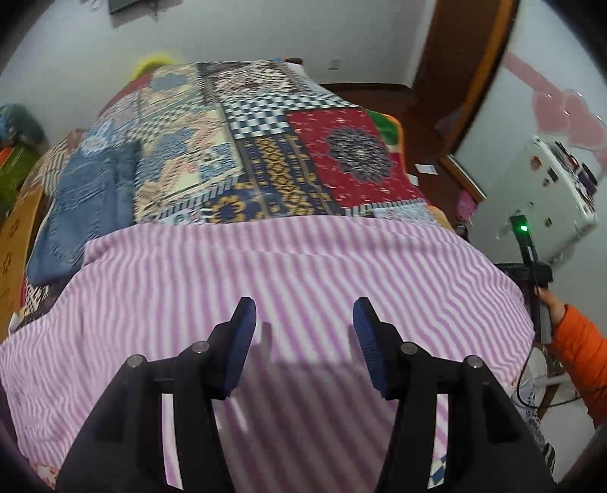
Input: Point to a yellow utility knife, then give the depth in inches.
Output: Not in the image
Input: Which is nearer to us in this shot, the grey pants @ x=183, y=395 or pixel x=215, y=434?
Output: Not in frame
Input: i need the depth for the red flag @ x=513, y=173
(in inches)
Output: Not in view
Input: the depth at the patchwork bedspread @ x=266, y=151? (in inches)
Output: Approx. 11.6 inches
